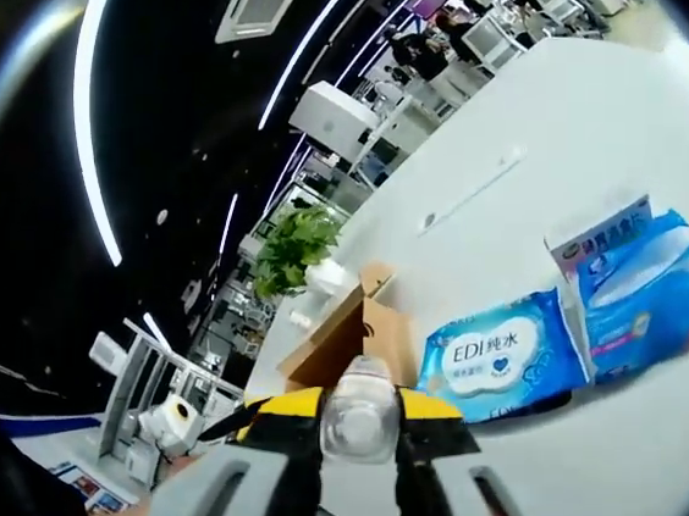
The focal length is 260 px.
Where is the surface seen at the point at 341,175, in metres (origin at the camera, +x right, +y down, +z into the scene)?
(-0.087, -1.988, 5.939)

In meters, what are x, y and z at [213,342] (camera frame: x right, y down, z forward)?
(-3.146, 1.951, 5.314)

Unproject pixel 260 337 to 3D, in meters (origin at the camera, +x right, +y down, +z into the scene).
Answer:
(-1.822, 1.691, 5.166)

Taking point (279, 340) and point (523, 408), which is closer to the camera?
point (523, 408)

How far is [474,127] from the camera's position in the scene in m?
0.594

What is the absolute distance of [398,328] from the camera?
38.7 cm

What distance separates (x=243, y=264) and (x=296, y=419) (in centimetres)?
640.0

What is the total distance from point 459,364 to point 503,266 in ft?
0.483

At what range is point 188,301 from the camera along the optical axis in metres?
4.807

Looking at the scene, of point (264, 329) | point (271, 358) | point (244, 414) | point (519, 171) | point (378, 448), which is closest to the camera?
point (378, 448)

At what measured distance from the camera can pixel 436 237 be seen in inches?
19.10

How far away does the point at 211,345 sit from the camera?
5273 millimetres

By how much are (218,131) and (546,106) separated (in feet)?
12.607

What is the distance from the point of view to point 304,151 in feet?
19.557

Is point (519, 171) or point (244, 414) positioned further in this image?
point (519, 171)

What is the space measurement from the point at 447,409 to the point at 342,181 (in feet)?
19.603

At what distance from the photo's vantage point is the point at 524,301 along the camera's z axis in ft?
0.662

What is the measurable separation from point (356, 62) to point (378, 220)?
650.8 centimetres

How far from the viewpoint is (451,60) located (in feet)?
6.149

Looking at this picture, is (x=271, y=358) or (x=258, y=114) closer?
(x=271, y=358)

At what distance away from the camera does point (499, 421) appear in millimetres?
174

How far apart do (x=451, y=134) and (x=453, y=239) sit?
50.3 centimetres

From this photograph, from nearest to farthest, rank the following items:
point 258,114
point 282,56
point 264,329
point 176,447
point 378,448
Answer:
point 378,448
point 176,447
point 282,56
point 258,114
point 264,329
